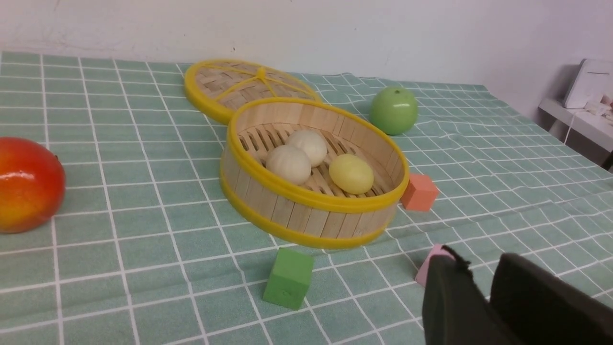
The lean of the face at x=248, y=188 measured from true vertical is 1 deg.
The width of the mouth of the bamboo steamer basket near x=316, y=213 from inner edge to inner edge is 8 inches.
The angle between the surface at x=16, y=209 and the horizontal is 81 deg.
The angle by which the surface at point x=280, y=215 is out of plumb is 0 deg.
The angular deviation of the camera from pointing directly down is 58 deg.
